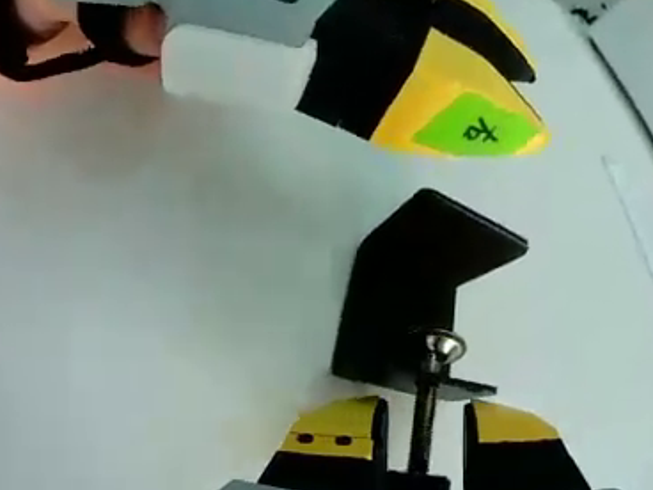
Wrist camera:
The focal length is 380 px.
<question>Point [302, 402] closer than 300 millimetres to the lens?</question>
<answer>yep</answer>
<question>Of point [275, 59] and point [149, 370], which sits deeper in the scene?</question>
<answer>Point [149, 370] is deeper.</answer>
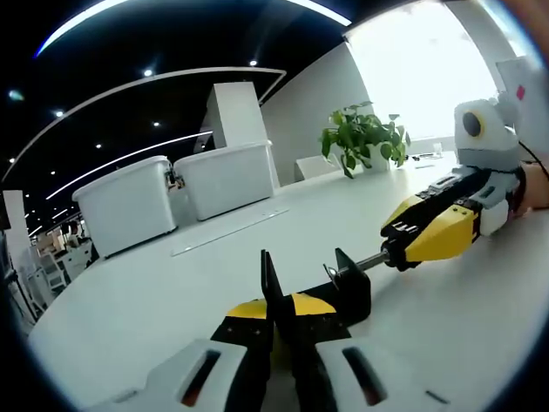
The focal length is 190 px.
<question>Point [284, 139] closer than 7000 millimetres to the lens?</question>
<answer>yep</answer>
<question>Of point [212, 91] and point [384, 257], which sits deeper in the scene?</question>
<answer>Point [212, 91] is deeper.</answer>
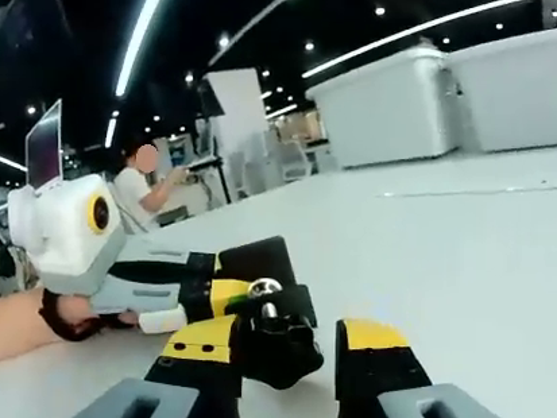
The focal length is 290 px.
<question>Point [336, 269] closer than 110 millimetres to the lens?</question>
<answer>nope</answer>
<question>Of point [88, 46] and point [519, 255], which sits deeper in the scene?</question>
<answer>Point [88, 46] is deeper.</answer>
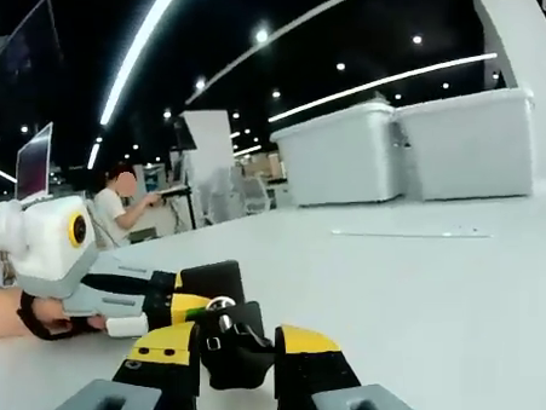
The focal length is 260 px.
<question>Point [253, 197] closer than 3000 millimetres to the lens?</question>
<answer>nope</answer>
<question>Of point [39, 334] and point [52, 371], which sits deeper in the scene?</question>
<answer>Point [39, 334] is deeper.</answer>
